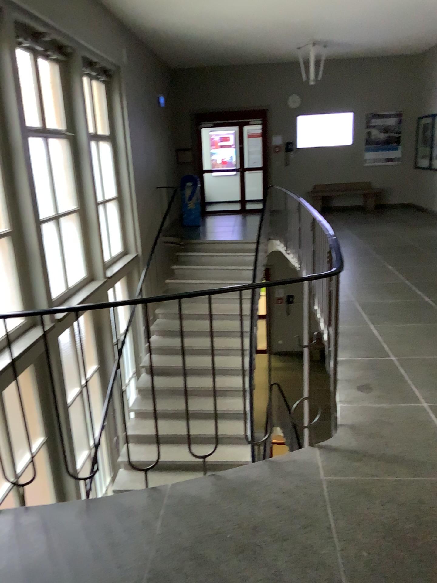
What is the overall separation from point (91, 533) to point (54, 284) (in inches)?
123

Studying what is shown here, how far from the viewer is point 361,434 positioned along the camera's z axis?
2.58m

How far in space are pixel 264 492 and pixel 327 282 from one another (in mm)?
1695

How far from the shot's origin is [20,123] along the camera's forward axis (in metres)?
4.12

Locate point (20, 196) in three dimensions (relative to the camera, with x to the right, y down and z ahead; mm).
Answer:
(-1737, -786, 4246)

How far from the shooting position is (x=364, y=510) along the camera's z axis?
6.70 feet

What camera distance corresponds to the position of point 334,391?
10.0ft

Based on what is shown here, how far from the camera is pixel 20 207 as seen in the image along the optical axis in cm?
426

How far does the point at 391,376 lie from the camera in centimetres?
325

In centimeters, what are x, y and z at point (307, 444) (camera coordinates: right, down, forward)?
(47, 83, 251)

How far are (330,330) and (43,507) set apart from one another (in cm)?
214

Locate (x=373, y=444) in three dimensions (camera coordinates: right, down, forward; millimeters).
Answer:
(806, 823, 2494)

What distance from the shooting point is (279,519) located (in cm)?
201

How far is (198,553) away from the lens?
186 centimetres

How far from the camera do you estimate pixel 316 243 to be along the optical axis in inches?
168

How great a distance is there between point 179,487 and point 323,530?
0.67m
